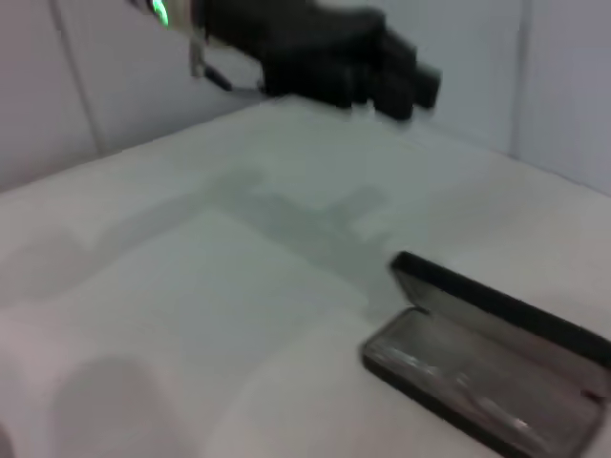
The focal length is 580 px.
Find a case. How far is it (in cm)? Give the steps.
Pixel: (516, 376)
Edges: (459, 428), (516, 299)
Apparent size = sqrt((516 - 459)^2 + (428 - 299)^2) = 141 px
Actual size: about 9.5 cm
Distance = focal length * actual size / apparent size = 580 * 9.5 / 141 = 39.1 cm
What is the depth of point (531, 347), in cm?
39.0
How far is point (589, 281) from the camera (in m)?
0.50
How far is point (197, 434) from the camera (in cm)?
40.4
